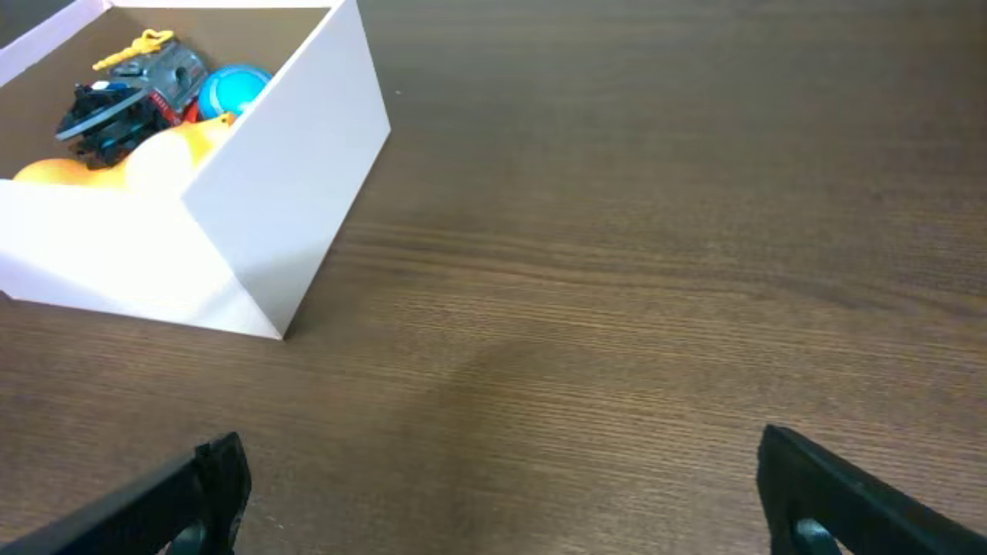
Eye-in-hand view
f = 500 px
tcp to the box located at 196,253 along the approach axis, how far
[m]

roughly 0.13 metres

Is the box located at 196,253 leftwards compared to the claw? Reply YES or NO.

YES

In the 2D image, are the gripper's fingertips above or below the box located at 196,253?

below

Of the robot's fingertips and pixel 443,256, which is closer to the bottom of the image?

the robot's fingertips

